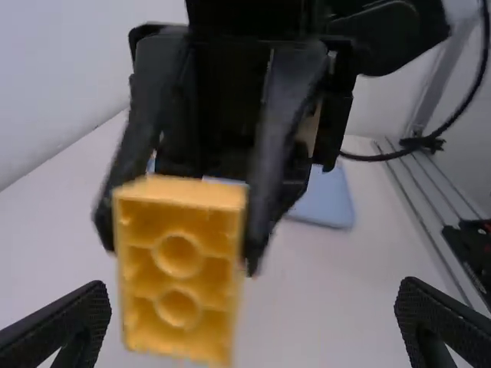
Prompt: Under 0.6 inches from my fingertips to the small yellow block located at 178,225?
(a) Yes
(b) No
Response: (b) No

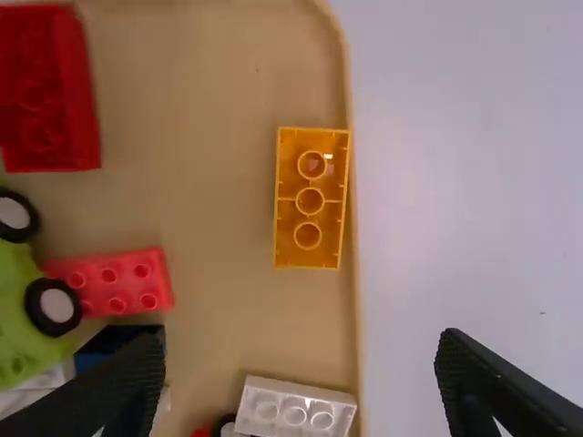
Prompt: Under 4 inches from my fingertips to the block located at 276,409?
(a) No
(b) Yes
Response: (a) No

